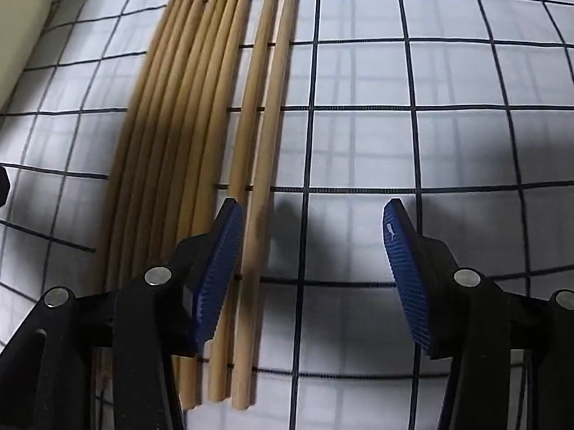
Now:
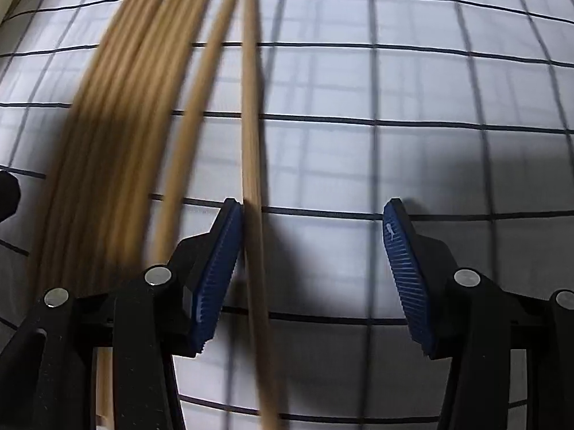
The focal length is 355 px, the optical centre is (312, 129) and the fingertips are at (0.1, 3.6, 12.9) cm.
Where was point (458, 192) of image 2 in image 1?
[491, 165]
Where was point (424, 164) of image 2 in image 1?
[458, 142]
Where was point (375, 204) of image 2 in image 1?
[417, 179]
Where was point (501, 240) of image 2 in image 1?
[529, 207]
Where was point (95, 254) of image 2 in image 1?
[164, 245]
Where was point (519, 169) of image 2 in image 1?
[542, 144]
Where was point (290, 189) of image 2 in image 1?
[342, 171]
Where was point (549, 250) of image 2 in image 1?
[572, 215]
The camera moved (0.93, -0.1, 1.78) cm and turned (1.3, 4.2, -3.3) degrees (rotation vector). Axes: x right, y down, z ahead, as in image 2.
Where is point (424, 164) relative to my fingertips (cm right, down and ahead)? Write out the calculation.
Match in image 1: (458, 142)
Lens distortion: small
Corrected for the turn = (458, 142) rotated by (-1.3, -4.2, 3.3) degrees = (427, 157)
Disparity in y = 157 − 164 = -7 px, too small to triangulate
Depth ≈ 13.5 cm
Right of the camera ≈ 4.4 cm
Down from the camera ≈ 1.4 cm
From the fingertips = (right, down, depth) − fingertips = (4.4, 1.4, 13.5) − (0.1, 3.6, 12.9) = (4.3, -2.2, 0.6) cm
Would the fingertips close on that exact spot? no
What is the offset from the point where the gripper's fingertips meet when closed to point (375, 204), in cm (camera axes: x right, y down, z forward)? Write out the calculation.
Match in image 1: (417, 179)
Lens distortion: too large to triangulate
Depth ≈ 12.9 cm
Right of the camera = (x − centre x) × depth / focal length = (375 − 312) × 12.9 / 355 = 2.3 cm
Down from the camera = (y − centre y) × depth / focal length = (204 − 129) × 12.9 / 355 = 2.7 cm
From the fingertips = (right, down, depth) − fingertips = (2.3, 2.7, 12.9) − (0.1, 3.6, 12.9) = (2.2, -0.9, 0.0) cm
Would the fingertips close on that exact spot? maybe
